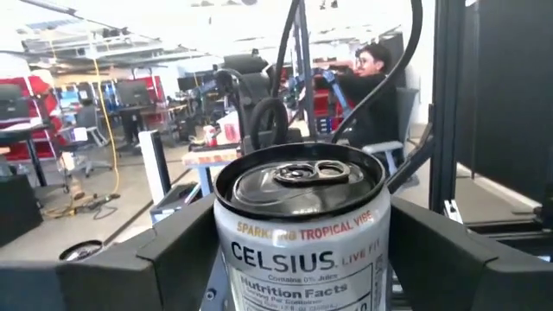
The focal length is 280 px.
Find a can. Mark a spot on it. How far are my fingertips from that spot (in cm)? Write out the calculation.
Where the fingertips would meet: at (304, 206), depth ≈ 11.0 cm
Can: at (302, 208), depth ≈ 7.7 cm
Forward = object depth - fingertip depth = 7.7 - 11.0 = -3.3 cm
Right of the fingertips ≈ -0.3 cm
Down from the fingertips ≈ -0.5 cm
Distance = sqrt(forward^2 + right^2 + down^2) = sqrt((-3.3)^2 + (-0.3)^2 + (-0.5)^2) = 3.4 cm
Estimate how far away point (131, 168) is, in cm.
485.2
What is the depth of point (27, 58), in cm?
416.2
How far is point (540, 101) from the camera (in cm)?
191.9
